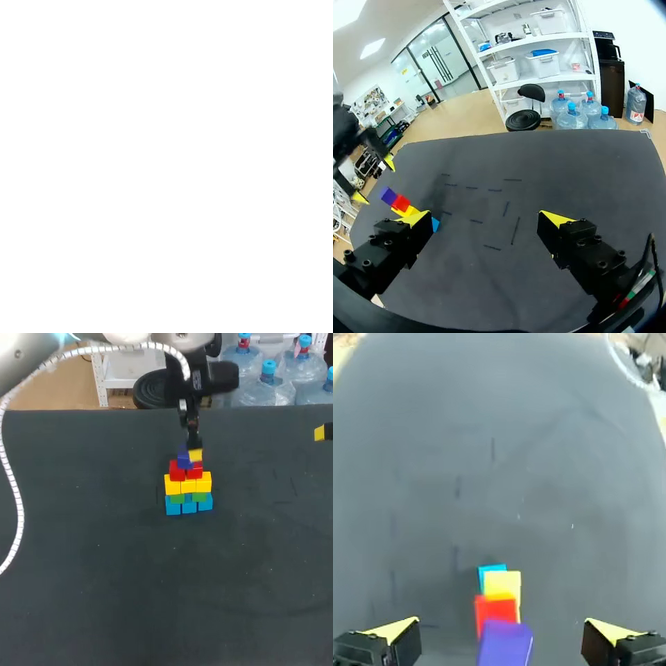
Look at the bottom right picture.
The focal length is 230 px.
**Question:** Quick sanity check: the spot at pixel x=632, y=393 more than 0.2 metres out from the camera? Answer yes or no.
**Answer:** Yes.

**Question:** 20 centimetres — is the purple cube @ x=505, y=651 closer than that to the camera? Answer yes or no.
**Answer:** Yes.

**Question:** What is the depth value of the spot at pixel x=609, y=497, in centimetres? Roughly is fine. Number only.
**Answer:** 31

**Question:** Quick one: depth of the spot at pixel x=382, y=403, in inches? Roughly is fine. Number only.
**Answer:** 13

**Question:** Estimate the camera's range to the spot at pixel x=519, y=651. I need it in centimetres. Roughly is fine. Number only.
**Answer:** 11

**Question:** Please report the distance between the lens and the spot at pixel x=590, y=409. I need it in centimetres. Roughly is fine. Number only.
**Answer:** 36

